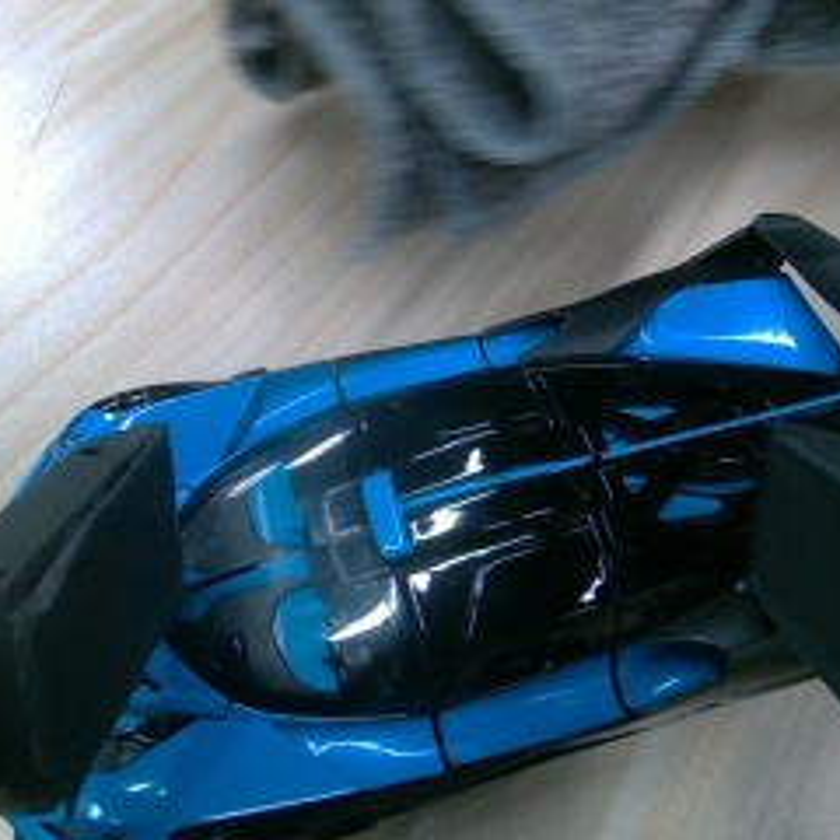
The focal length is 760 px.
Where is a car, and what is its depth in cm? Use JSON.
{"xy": [467, 502], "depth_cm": 9.8}
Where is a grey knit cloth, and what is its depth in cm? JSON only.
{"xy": [509, 92], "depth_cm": 13.1}
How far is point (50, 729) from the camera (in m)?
0.063
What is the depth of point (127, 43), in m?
0.192
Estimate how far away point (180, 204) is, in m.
0.167
